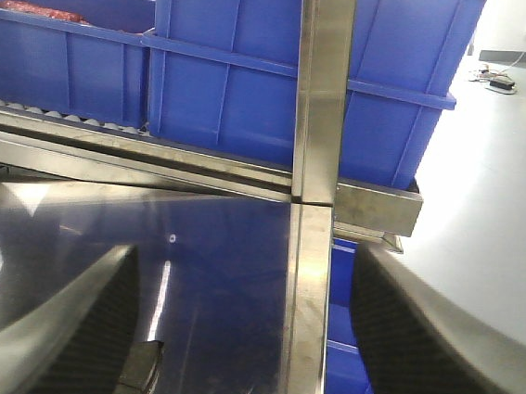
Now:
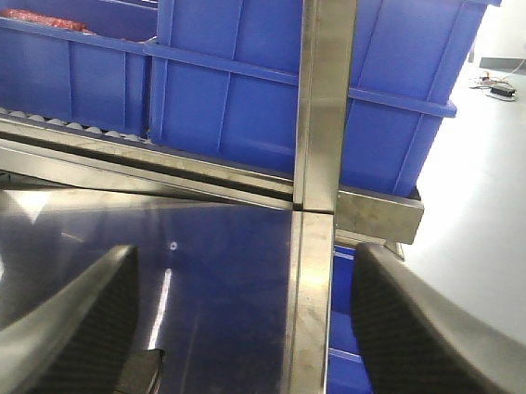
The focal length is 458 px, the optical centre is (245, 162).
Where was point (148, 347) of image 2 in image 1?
[148, 338]
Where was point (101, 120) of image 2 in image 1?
[99, 112]
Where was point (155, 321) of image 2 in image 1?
[154, 313]
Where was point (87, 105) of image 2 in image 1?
[85, 97]
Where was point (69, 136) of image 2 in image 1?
[67, 129]
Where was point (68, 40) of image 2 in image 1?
[65, 31]
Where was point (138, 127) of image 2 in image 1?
[137, 119]
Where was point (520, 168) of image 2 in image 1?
[519, 161]
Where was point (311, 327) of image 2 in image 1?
[309, 319]
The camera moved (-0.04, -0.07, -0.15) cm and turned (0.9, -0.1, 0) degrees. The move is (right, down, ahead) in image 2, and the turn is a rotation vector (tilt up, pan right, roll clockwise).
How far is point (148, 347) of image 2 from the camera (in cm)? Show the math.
Same point in image 1: (148, 338)
Lens distortion: small
Without the rotation = (148, 338) rotated by (-0.9, 0.1, 0) degrees = (148, 346)
Disparity in y = 346 - 347 = -1 px, too small to triangulate
Estimated depth ~ 44.5 cm
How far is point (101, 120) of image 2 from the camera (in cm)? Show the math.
Same point in image 1: (99, 112)
Lens distortion: small
Without the rotation = (99, 112) rotated by (-0.9, 0.1, 0) degrees = (100, 119)
Disparity in x = 100 - 101 = -1 px, too small to triangulate
Estimated depth ~ 84.9 cm
